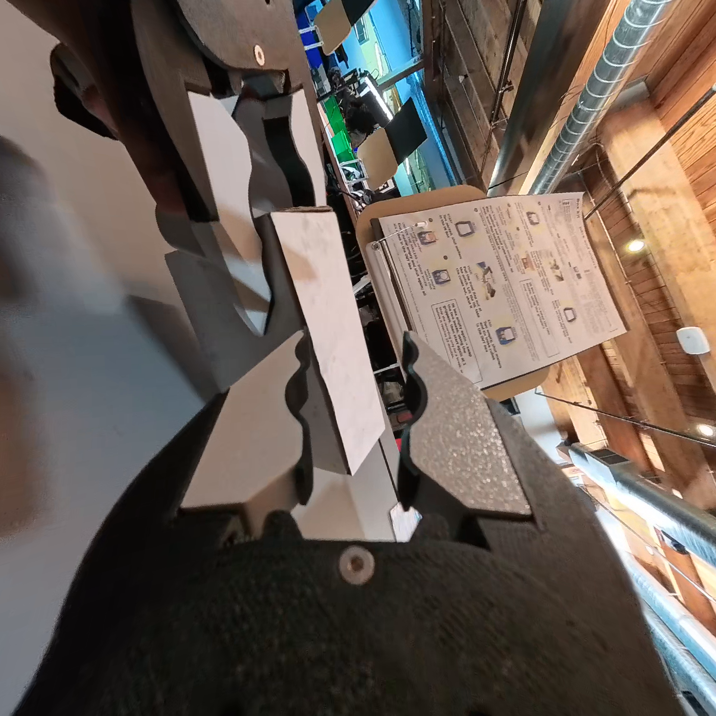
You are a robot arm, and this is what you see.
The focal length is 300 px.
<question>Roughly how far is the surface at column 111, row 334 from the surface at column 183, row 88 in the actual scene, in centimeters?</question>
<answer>About 13.4 centimeters</answer>
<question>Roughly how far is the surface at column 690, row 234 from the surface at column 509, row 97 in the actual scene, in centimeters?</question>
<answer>About 349.8 centimeters</answer>
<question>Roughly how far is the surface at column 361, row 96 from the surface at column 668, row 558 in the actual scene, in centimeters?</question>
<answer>About 721.9 centimeters</answer>
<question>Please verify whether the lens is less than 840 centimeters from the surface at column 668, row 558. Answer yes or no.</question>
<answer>Yes</answer>
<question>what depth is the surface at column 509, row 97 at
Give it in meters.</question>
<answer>About 4.557 meters</answer>
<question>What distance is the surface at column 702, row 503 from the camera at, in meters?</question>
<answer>About 3.573 meters</answer>
